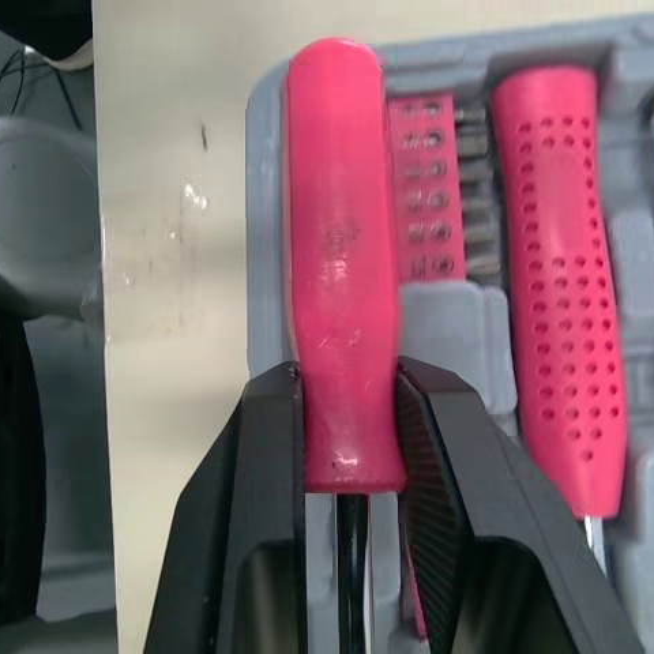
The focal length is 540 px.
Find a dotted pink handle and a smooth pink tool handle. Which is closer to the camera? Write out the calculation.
Dotted pink handle: pixel (548, 260), depth ≈ 12.0 cm
Smooth pink tool handle: pixel (342, 232), depth ≈ 9.5 cm
Depths: 9.5 < 12.0
Closer to the camera: smooth pink tool handle
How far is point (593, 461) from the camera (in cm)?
11.2
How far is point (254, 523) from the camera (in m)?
0.060
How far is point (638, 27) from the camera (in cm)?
12.2
